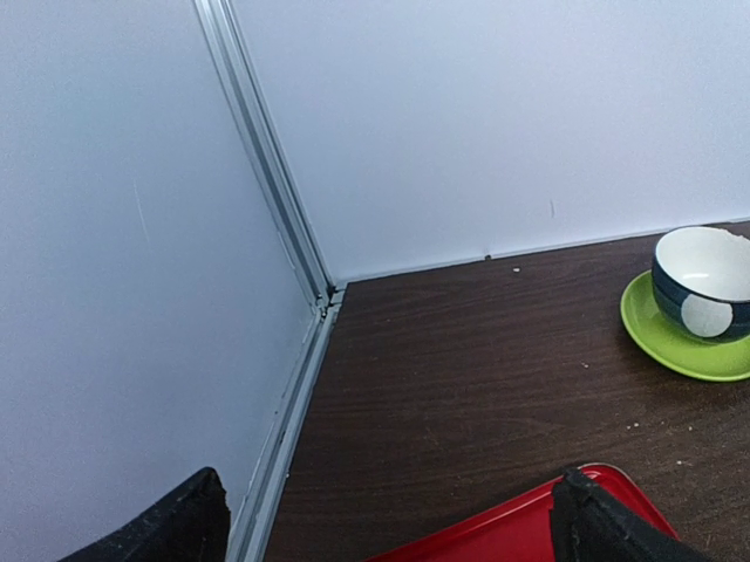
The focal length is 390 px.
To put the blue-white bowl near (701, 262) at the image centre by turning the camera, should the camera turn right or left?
Right
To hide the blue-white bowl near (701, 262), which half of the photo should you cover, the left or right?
Right
